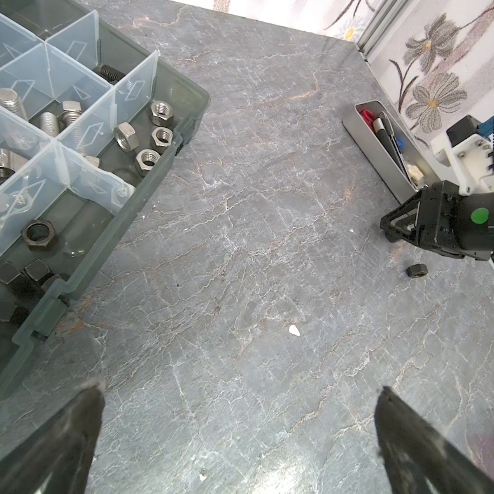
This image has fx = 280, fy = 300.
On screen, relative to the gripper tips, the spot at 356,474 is lower.
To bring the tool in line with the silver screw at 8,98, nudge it left.
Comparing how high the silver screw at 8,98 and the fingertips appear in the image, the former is higher.
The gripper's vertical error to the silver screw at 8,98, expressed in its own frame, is 86 mm up.
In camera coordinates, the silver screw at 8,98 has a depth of 205 mm.
